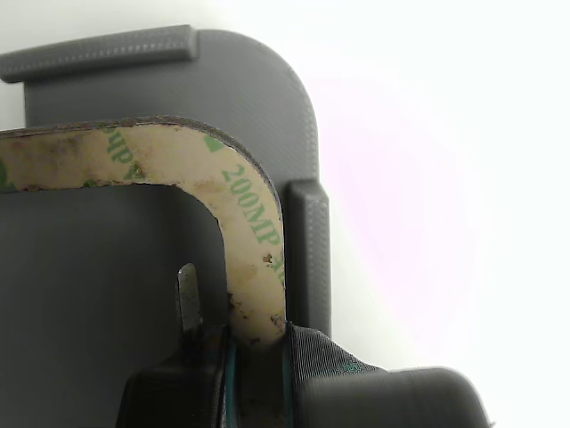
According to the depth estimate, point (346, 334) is 24.6 centimeters from the camera.
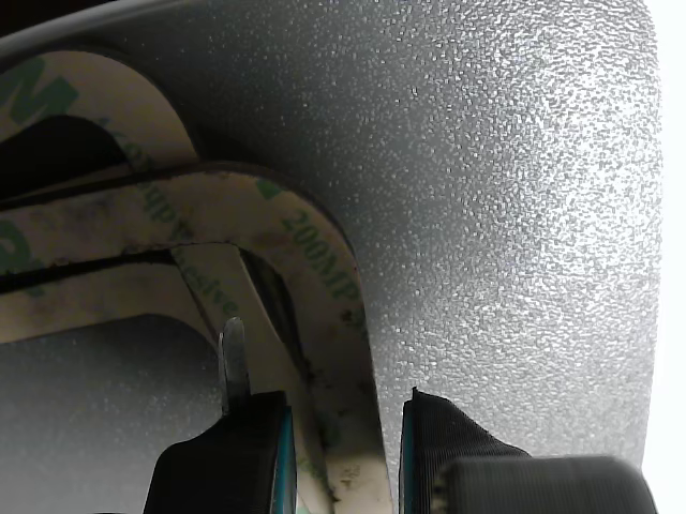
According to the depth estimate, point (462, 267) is 14.0 centimeters from the camera.
